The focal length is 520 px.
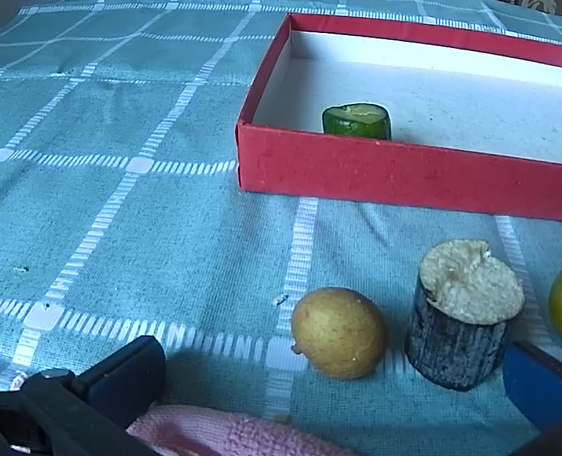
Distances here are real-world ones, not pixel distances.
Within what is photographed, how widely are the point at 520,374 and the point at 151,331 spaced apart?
11.6 centimetres

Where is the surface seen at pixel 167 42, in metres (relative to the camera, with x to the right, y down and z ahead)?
(-0.098, -0.154, 0.403)

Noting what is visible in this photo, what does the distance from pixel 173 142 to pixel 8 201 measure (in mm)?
94

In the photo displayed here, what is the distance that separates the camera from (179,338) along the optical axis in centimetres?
16.5

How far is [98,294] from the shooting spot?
18.1cm

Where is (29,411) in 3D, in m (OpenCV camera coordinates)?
(-0.049, 0.035, 0.085)

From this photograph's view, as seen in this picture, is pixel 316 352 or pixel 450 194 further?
pixel 450 194

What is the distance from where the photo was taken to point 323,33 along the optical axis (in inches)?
13.98

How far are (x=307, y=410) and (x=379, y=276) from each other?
2.58 inches

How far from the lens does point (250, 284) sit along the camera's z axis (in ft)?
0.614

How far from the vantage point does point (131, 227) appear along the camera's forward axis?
0.214 m

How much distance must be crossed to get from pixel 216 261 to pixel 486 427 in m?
0.115

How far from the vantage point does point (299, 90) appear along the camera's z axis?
1.047ft

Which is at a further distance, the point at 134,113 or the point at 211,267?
the point at 134,113

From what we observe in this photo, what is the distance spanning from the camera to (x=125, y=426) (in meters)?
0.114

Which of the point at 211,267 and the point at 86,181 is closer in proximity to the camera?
the point at 211,267

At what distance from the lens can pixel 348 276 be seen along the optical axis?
0.191m
